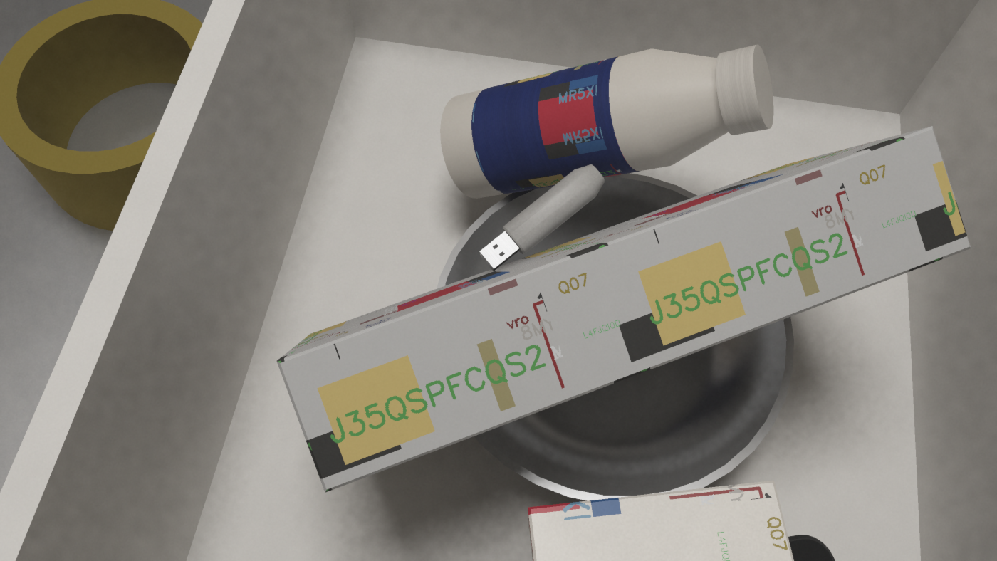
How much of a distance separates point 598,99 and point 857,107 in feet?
0.601

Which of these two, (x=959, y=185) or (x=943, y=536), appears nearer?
(x=943, y=536)

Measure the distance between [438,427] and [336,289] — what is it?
0.162m

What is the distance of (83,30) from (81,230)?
0.091 metres

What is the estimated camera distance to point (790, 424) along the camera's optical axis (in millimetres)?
353

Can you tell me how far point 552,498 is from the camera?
338mm

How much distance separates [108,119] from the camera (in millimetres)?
421

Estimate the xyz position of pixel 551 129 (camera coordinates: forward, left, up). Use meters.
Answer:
(0.322, -0.020, 0.057)

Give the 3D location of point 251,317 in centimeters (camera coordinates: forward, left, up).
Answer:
(35.4, 10.3, -1.5)

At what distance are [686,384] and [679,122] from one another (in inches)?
4.46

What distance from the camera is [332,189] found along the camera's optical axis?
401 millimetres

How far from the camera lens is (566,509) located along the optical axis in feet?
0.825

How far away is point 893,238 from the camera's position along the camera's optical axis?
24.5cm

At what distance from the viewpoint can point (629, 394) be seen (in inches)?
13.91

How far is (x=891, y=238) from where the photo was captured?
0.245 m

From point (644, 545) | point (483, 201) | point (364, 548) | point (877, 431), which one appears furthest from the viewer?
point (483, 201)

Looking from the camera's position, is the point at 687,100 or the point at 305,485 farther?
the point at 305,485

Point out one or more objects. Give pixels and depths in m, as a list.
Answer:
- plug (544, 216): 0.301 m
- box (617, 303): 0.235 m
